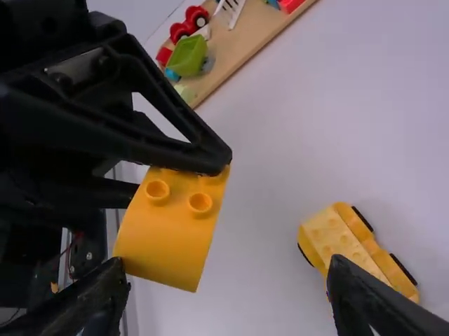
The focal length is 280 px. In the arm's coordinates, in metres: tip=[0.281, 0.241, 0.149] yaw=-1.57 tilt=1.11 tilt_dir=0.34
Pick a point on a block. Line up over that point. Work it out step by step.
Block: at (172, 220)
Going straight down, the gripper lands at: (352, 309)
Gap right in the image ≈ -0.010 m
Gap up in the image ≈ 0.015 m
Image right, in the arm's axes = (cos(yaw), sin(yaw)) = (cos(-1.57), sin(-1.57)) = (0.001, -1.000)
Image up, in the arm's axes = (-sin(yaw), cos(yaw)) = (1.000, 0.001)
Move = gap right × image right + gap up × image up = -0.010 × (0.001, -1.000) + 0.015 × (1.000, 0.001) = (0.015, 0.010) m
Goal = tip + move = (0.281, 0.241) + (0.015, 0.010) = (0.296, 0.251) m
Length of the move = √(0.015² + 0.010²) = 0.018 m
Lined up before the move (within 0.02 m)? 0.018 < 0.02, so yes
